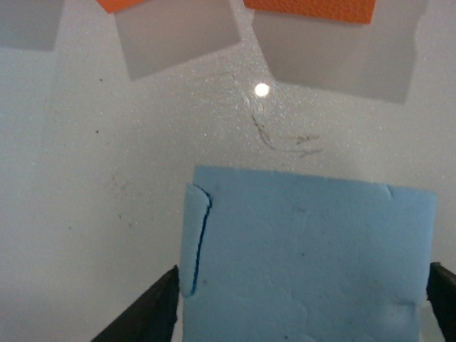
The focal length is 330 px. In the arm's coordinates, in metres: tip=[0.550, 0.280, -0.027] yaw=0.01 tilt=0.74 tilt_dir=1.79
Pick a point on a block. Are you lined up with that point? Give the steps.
Block: pixel (303, 285)
Where the gripper would land, going straight down: (288, 273)
Gap right in the picture ≈ 0.006 m
Gap up in the picture ≈ -0.002 m
Picture right, in the arm's axes = (cos(yaw), sin(yaw)) = (cos(0.01), sin(0.01)) = (1.000, 0.010)
Picture up, in the arm's axes = (-sin(yaw), cos(yaw)) = (-0.010, 1.000)
Move = gap right × picture right + gap up × picture up = 0.006 × (1.000, 0.010) + (-0.002) × (-0.010, 1.000) = (0.006, -0.002) m
Goal = tip + move = (0.550, 0.280) + (0.006, -0.002) = (0.556, 0.278) m
Distance to move = √(0.006² + (-0.002)²) = 0.006 m
Lined up (within 0.02 m)? 0.006 < 0.02, so yes
